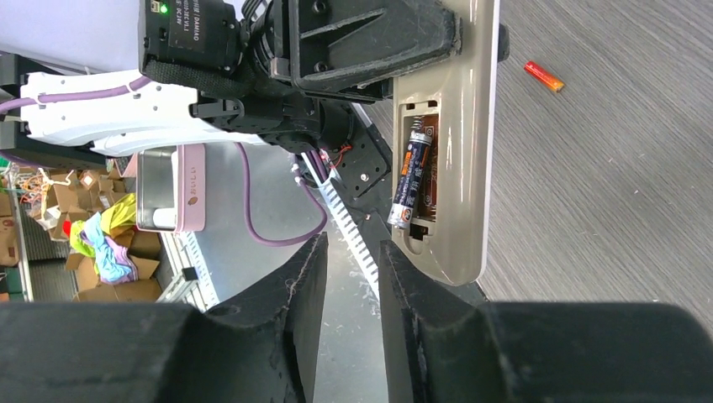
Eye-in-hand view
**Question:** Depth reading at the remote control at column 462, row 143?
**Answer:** Depth: 14.1 cm.

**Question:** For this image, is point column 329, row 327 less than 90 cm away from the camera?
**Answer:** Yes

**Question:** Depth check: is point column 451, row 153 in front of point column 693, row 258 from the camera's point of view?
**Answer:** Yes

